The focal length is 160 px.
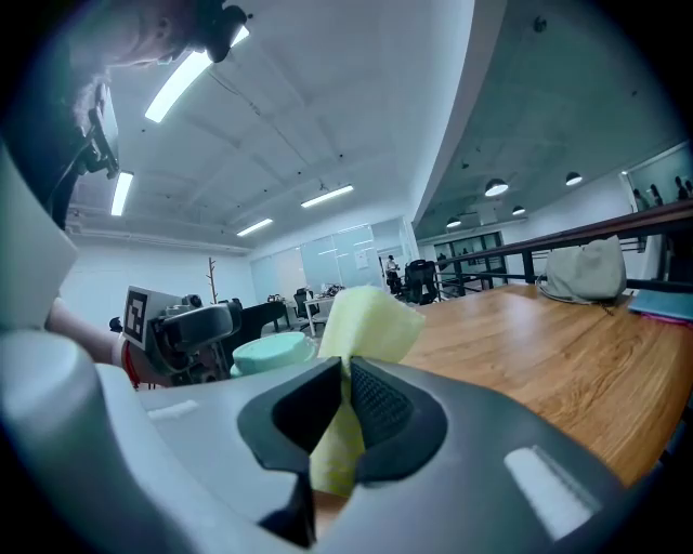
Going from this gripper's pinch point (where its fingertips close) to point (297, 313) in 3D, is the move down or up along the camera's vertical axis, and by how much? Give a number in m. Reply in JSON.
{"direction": "down", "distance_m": 0.861}

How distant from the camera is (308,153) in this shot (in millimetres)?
2857

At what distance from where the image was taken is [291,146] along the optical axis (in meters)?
2.487

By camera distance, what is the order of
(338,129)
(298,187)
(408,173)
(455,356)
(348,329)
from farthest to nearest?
(298,187) > (408,173) > (338,129) > (455,356) > (348,329)

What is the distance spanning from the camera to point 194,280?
3453 mm

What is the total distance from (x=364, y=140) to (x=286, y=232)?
3337 millimetres

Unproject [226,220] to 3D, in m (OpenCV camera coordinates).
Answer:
(-3.842, -1.810, 4.411)

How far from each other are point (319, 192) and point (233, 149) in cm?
241.4

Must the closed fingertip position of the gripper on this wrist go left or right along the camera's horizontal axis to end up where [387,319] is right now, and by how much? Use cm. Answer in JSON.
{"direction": "right", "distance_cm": 3.7}

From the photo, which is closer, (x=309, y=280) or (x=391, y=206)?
(x=391, y=206)

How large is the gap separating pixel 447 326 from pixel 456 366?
9.74 inches

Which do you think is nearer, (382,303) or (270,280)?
(382,303)

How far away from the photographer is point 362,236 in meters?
4.244

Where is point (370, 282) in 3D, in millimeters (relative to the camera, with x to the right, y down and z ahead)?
(634, 171, 4218)

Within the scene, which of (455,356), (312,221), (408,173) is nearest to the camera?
(455,356)

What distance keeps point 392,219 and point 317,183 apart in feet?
6.985

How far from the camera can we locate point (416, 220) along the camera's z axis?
3765 mm

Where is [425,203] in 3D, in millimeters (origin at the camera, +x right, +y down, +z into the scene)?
(1525, -1412, 2847)

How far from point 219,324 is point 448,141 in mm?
2103

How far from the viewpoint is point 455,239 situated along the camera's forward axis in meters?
5.255

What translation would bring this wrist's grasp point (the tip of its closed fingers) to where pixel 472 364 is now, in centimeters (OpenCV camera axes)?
(27.9, 13.6, 16.9)

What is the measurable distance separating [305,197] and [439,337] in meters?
4.763

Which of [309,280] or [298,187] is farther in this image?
[309,280]

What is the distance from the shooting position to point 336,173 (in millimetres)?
3662

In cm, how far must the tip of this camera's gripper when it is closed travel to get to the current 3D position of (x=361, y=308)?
3.6

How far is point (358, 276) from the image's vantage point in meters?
4.287

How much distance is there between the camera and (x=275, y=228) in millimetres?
4878
